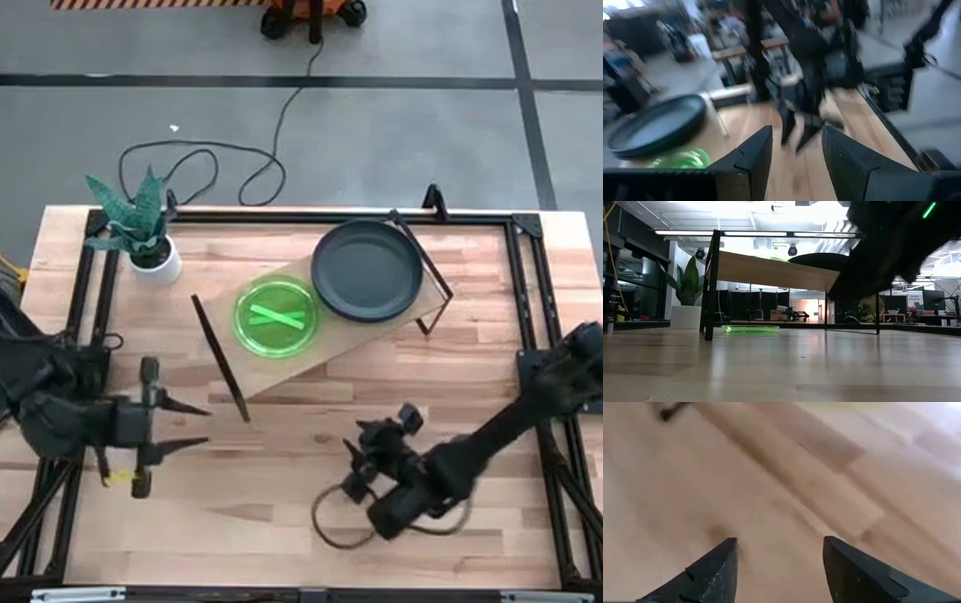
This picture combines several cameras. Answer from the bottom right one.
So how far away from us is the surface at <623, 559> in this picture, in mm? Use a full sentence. In this image, the depth of the surface at <623, 559> is roughly 163 millimeters.
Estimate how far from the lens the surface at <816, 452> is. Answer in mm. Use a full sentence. In camera coordinates, the surface at <816, 452> has a depth of 237 millimeters.
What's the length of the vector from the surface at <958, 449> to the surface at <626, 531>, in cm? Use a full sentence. The distance from the surface at <958, 449> to the surface at <626, 531> is 29.1 centimeters.
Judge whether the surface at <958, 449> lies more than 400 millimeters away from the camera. no
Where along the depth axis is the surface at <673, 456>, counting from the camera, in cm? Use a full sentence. Along the camera's viewing axis, the surface at <673, 456> is 22.0 centimeters out.
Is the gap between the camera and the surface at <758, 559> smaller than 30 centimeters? yes
